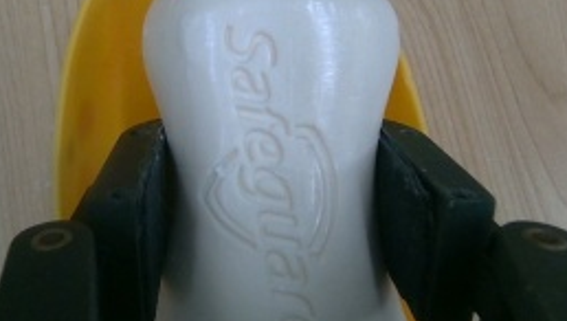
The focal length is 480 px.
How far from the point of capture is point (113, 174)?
0.074m

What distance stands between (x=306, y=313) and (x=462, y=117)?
0.370ft

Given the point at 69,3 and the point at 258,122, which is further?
the point at 69,3

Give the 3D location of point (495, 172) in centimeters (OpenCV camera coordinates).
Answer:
(7.1, 0.4, 17.1)

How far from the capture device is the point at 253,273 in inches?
3.20

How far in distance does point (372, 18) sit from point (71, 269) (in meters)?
0.063

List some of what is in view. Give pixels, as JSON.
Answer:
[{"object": "yellow oval dish", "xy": [97, 80]}]

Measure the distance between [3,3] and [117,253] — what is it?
0.112m

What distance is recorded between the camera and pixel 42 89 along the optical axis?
5.41 inches

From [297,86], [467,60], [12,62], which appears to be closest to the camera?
[297,86]

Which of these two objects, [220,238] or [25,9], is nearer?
[220,238]

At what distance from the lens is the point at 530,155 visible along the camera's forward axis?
0.576 feet

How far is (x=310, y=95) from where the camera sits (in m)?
0.081

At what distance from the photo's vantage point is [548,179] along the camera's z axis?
17.6 centimetres

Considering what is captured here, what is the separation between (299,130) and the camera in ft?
0.268

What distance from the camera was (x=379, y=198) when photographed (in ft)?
0.297

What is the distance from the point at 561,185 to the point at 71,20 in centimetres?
17.4

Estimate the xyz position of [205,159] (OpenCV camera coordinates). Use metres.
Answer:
(-0.014, 0.000, 0.082)
